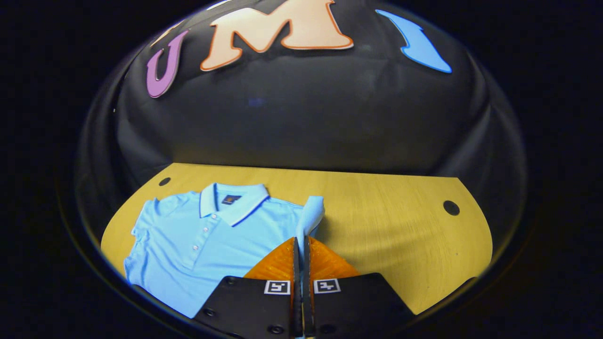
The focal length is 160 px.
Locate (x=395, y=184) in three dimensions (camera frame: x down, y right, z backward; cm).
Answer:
(3.1, 23.3, -32.4)

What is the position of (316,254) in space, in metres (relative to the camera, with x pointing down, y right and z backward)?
(0.071, 0.011, -0.100)

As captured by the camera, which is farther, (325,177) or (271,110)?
(325,177)

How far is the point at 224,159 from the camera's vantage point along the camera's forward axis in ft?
1.409

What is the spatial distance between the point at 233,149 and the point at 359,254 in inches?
16.34

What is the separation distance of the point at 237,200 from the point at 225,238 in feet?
0.339

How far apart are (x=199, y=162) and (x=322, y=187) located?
1.478 ft

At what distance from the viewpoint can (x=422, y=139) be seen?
28.3 cm

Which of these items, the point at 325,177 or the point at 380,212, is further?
the point at 325,177

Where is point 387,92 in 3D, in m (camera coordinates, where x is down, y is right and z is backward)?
(-0.198, 0.184, -0.237)

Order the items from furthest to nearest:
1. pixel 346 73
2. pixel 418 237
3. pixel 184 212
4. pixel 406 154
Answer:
1. pixel 406 154
2. pixel 184 212
3. pixel 346 73
4. pixel 418 237

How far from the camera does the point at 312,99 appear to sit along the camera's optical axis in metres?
0.282

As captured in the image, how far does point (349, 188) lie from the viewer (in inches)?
12.72

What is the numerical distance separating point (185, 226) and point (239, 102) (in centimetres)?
34.0

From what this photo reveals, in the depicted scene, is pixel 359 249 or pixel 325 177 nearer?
pixel 359 249

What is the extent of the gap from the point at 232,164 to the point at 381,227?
1.440 ft

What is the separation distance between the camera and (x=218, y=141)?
38.1 cm

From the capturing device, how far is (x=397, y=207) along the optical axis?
0.829 ft

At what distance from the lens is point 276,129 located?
341 mm

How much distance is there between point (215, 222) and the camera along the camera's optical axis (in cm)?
24.0

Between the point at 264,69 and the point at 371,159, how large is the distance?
1.162 ft

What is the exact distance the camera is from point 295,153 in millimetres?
377

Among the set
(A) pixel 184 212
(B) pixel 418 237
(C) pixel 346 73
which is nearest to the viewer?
(B) pixel 418 237
